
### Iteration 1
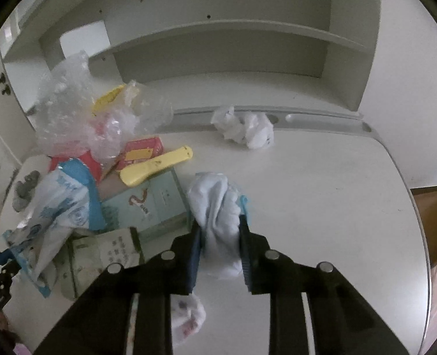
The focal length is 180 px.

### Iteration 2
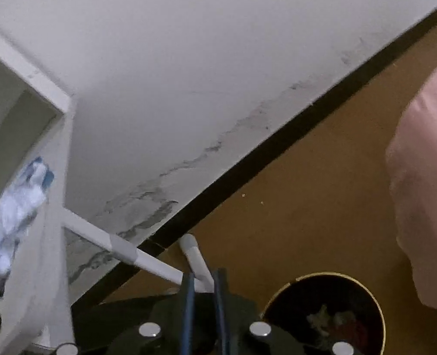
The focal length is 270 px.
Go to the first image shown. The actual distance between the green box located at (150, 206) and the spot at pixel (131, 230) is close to 27 millimeters.
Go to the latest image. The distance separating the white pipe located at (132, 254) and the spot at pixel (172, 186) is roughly 392 millimeters.
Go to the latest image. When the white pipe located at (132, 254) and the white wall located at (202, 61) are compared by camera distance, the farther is the white wall.
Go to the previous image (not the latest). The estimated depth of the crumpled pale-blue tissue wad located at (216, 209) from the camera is 112 millimeters.
